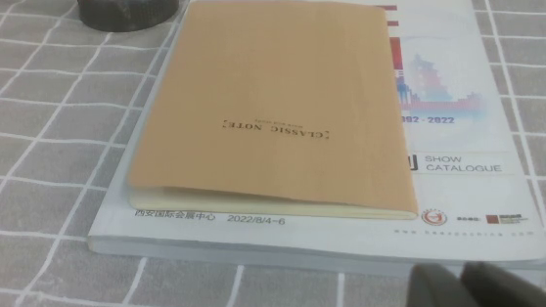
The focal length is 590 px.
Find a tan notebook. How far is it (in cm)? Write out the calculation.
Pixel: (275, 118)
Edge pixels: (153, 102), (399, 112)
Span in the image = sqrt((399 - 153)^2 + (112 - 102)^2) = 246 px
True span ≈ 14.1 cm
Depth = focal length * true span / span in the image = 590 * 14.1 / 246 = 33.8 cm
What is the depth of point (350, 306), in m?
0.266
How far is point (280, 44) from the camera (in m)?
0.390
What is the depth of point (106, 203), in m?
0.307
